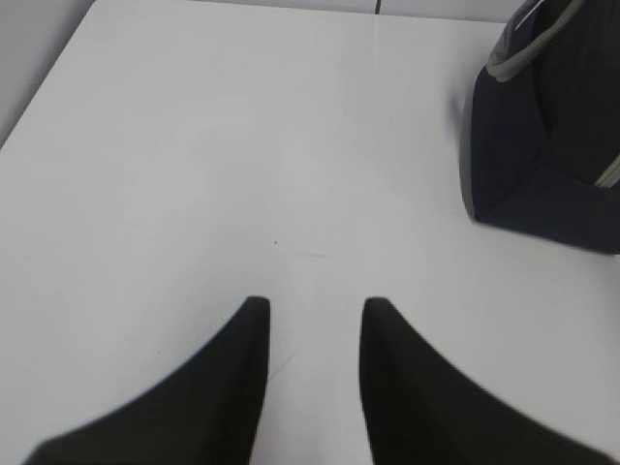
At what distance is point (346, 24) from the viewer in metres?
0.656

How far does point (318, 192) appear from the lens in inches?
18.23

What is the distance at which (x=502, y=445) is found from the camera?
2.37 inches

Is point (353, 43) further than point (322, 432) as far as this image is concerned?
Yes

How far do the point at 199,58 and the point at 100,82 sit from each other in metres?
0.119

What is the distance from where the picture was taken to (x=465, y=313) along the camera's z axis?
38.6cm

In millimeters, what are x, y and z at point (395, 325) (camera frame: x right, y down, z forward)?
(18, 23, 101)

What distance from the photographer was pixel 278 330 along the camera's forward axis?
1.219ft

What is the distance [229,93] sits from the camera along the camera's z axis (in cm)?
55.3

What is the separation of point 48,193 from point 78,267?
0.096 metres

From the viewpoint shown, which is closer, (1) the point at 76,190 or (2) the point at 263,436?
(2) the point at 263,436

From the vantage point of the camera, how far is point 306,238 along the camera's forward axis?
42.7 cm

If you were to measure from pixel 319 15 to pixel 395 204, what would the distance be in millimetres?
348

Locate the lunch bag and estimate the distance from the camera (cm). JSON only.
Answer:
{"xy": [552, 145], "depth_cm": 37.7}

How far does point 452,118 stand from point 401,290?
23.8 centimetres

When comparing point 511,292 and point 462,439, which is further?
point 511,292

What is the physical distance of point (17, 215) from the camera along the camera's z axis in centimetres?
43.0

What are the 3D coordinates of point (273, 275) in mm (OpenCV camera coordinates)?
(-31, 50, 402)
